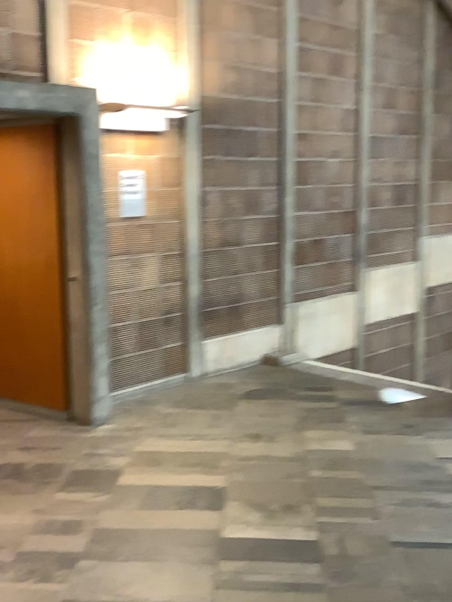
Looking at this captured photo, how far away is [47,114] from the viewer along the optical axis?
181 inches

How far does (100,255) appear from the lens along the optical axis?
16.2 ft

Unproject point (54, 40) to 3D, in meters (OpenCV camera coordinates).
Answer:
(-1.13, -1.71, 4.84)

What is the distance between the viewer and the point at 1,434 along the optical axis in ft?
15.9

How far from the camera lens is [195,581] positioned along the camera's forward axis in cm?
307

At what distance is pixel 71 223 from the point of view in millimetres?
4890

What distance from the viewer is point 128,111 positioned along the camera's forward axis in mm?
4945

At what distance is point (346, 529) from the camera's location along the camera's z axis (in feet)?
11.5

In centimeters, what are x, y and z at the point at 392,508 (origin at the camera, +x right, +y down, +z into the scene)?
(82, 102, 374)

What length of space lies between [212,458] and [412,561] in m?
1.45

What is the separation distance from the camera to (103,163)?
490 centimetres

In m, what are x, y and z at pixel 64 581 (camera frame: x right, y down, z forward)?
(-0.66, 1.15, 3.06)

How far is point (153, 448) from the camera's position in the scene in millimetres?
4559
